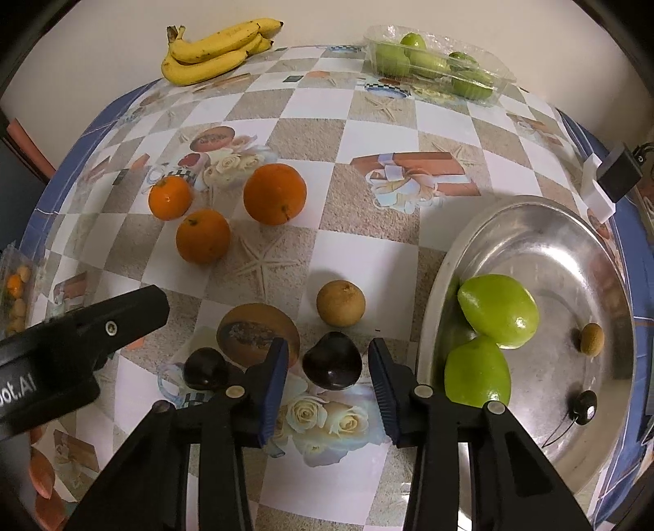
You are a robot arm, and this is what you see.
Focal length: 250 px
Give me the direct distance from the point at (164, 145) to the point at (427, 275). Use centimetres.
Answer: 30
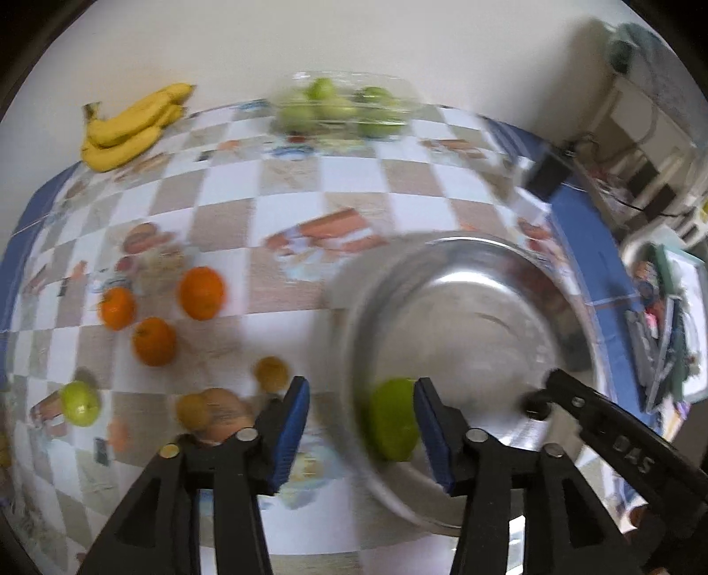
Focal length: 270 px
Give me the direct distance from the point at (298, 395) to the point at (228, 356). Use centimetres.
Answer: 11
